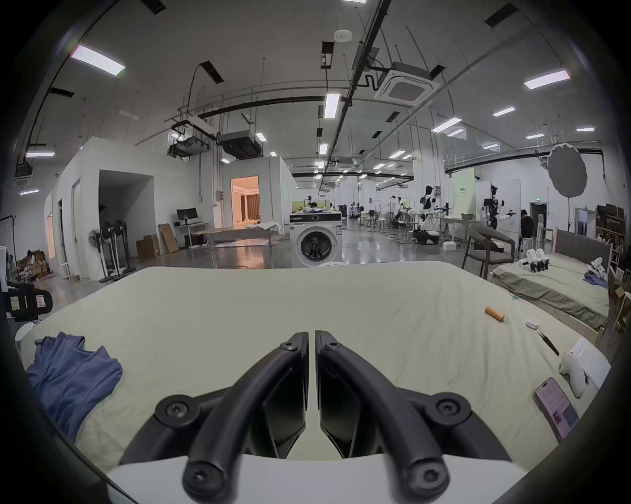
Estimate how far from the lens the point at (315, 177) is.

approximately 7.88 meters

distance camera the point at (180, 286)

approximately 0.73 meters

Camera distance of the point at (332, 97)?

approximately 3.12 meters

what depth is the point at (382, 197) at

approximately 7.72 meters

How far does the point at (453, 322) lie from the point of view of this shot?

approximately 0.40 meters

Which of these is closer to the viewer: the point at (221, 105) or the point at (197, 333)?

the point at (197, 333)

